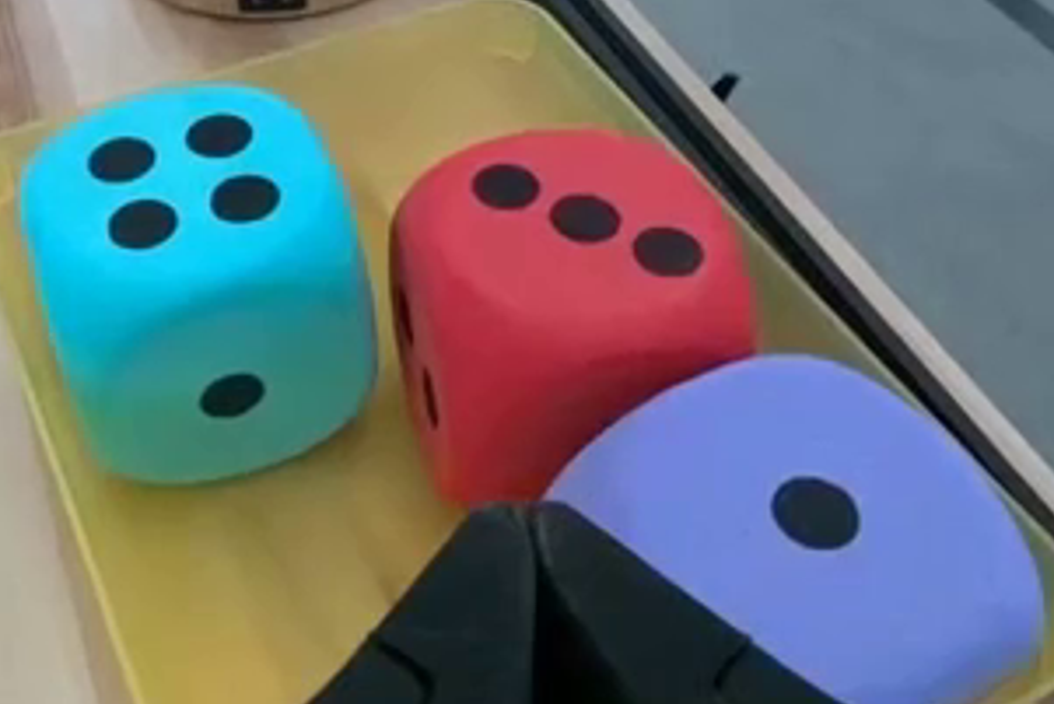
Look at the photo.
- the cyan die at (183,274) depth from viewpoint (centimetres): 26.8
- the cyan die at (183,274) width estimate (centimetres): 7.8
